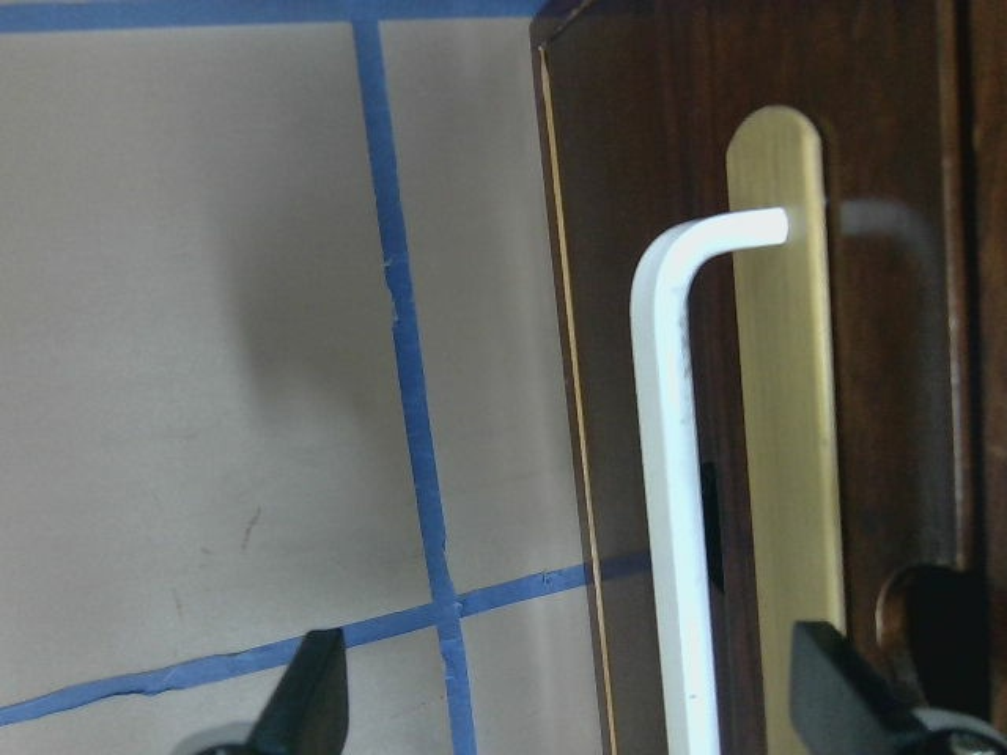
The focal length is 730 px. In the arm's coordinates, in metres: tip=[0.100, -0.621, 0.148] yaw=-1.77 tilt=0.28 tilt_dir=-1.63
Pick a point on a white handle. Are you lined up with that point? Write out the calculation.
White handle: pixel (672, 260)
Spot straight below the gripper: (444, 496)
Gap right in the picture ≈ 0.018 m
Gap up in the picture ≈ 0.082 m
Picture right, in the arm's axes = (cos(yaw), sin(yaw)) = (cos(-1.77), sin(-1.77)) = (-0.198, -0.980)
Picture up, in the arm's axes = (-sin(yaw), cos(yaw)) = (0.980, -0.198)
Move = gap right × picture right + gap up × picture up = 0.018 × (-0.198, -0.980) + 0.082 × (0.980, -0.198) = (0.077, -0.034) m
Target = tip + move = (0.100, -0.621) + (0.077, -0.034) = (0.177, -0.655) m
Distance to move = √(0.077² + (-0.034)²) = 0.084 m
Lined up (within 0.02 m)? 0.084 ≥ 0.02, so no
